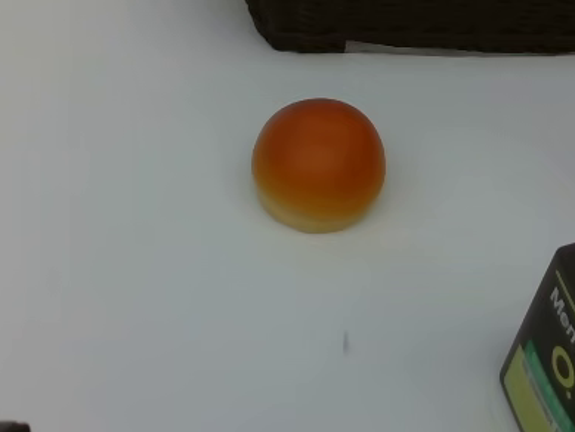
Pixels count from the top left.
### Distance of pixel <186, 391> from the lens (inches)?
15.6

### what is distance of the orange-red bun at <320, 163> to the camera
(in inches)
16.6

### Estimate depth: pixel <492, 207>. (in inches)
18.3

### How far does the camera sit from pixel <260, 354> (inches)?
16.1

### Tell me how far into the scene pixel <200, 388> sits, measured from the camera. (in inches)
15.6

